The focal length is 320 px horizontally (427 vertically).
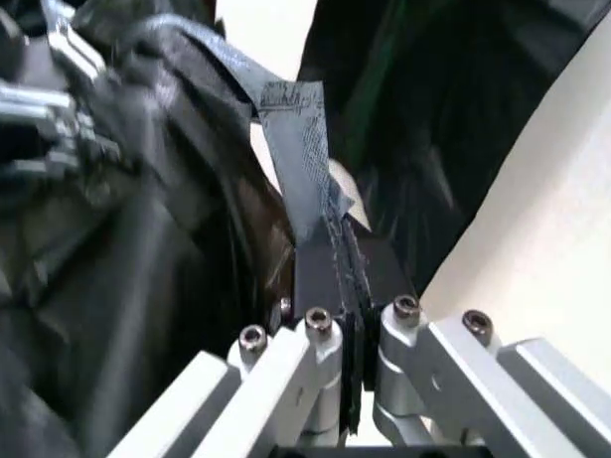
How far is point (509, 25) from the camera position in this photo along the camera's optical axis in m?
0.232

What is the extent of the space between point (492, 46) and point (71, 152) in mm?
298

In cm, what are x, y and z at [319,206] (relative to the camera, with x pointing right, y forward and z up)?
(0.5, 13.4, 0.7)

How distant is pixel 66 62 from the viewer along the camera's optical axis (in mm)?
210

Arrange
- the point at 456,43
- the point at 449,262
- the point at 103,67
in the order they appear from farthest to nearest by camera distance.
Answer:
1. the point at 449,262
2. the point at 456,43
3. the point at 103,67

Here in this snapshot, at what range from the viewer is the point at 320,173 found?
133 mm

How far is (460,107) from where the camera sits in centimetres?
27.8

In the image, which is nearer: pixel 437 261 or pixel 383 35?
pixel 437 261

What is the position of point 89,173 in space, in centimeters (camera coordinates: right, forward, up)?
(-13.6, 20.0, 2.6)

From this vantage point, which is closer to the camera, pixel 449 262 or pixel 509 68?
pixel 509 68

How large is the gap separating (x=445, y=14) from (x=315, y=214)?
244 millimetres

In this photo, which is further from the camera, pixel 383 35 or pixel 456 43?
pixel 383 35

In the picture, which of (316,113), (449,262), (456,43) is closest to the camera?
(316,113)

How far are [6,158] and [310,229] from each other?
0.622 feet

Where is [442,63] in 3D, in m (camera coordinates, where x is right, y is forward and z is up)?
(0.125, 0.299, 0.114)

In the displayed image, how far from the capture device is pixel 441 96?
299 mm

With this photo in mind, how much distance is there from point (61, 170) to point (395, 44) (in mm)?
327

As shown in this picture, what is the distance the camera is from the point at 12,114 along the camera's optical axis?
174 millimetres

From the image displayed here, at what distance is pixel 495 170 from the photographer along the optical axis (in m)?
0.242

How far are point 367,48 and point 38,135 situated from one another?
0.325 m

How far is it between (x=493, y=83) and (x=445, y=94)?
2.02 inches

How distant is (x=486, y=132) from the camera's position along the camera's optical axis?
25.0 centimetres

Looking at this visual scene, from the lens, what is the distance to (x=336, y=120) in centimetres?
44.4
